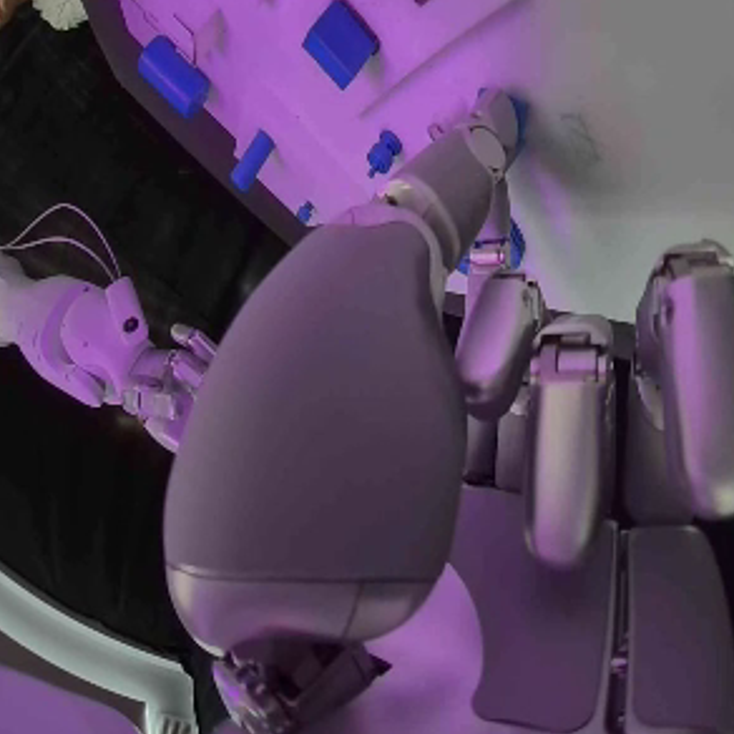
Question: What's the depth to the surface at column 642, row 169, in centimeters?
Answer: Somewhere near 8.8 cm.

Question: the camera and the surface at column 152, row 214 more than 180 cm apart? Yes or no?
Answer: No.

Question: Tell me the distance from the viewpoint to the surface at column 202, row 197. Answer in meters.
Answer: Roughly 1.153 m.

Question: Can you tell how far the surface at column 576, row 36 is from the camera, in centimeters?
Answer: Estimated at 6.7 cm.

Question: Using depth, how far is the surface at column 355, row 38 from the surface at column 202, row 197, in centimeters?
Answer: 128.4 cm or so.

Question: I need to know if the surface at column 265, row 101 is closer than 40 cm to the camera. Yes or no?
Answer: Yes.

